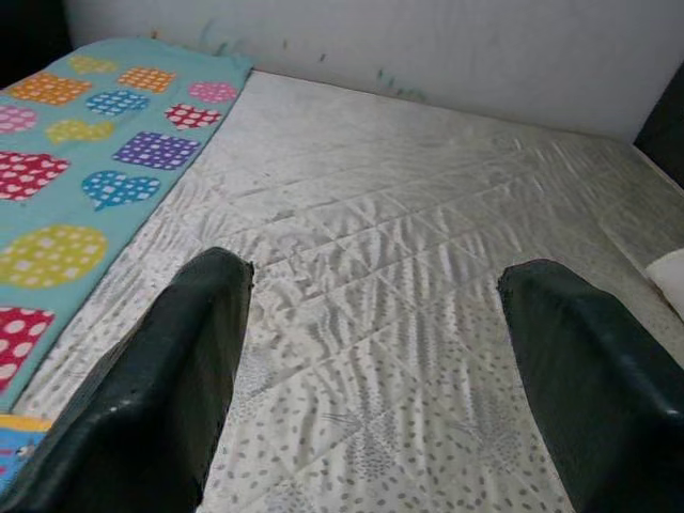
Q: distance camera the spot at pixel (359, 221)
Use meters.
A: The spot at pixel (359, 221) sits about 0.767 meters away.
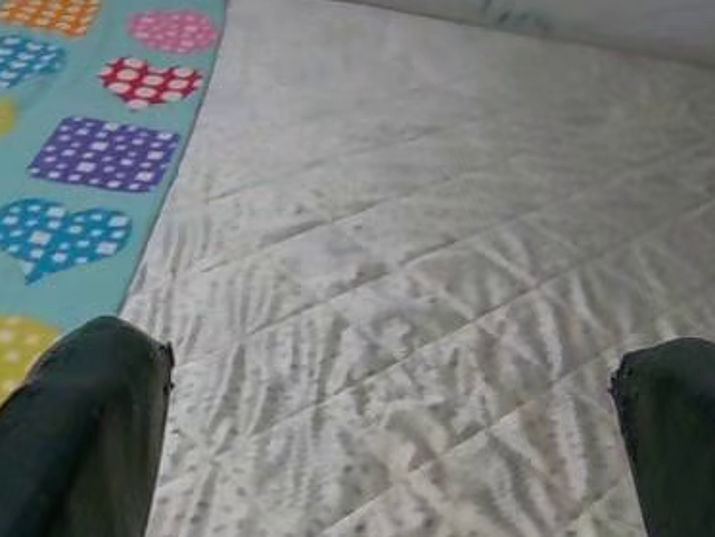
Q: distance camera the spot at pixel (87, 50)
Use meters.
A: The spot at pixel (87, 50) sits about 0.952 meters away.
